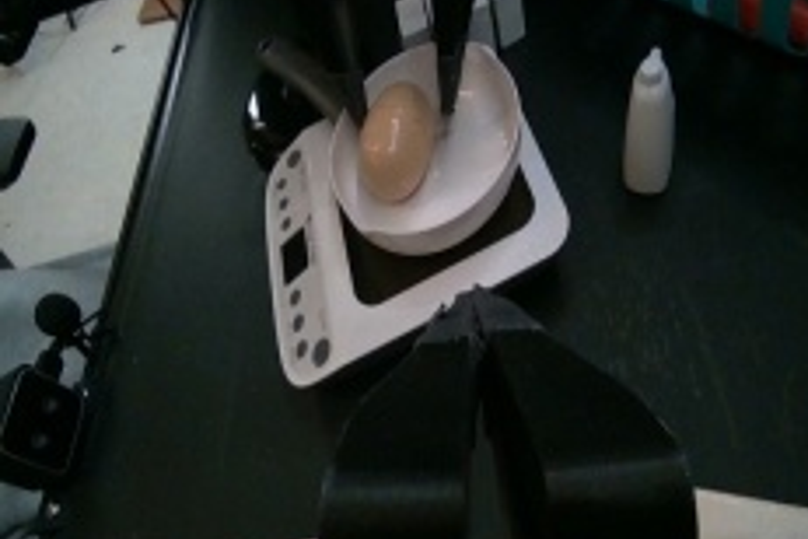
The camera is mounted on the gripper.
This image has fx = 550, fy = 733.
Question: which direction does the white kitchen scale at (390, 320) need to be dragged to reach the small white bottle, right or left? Answer in JSON.
Answer: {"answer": "right"}

Question: Which is it in the photo: is the egg up or down from the white kitchen scale at (390, 320)? Answer in JSON.
Answer: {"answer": "up"}

Question: With the egg as reference, answer right or left: where is the small white bottle in the image? Answer in JSON.
Answer: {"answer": "right"}

Question: Does the small white bottle span more than 11 millimeters in width? Answer in JSON.
Answer: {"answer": true}

